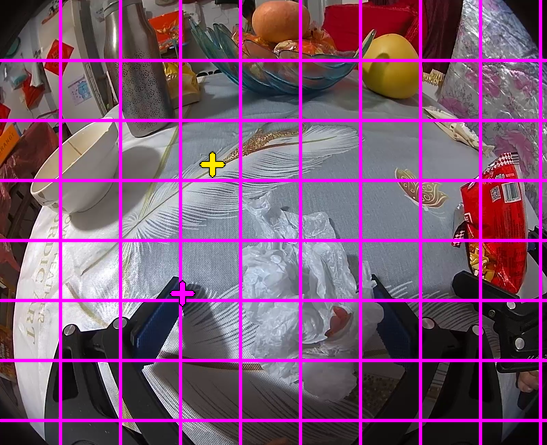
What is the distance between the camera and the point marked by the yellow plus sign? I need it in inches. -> 6.7
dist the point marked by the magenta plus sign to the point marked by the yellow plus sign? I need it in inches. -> 4.4
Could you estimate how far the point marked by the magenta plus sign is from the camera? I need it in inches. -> 4.0
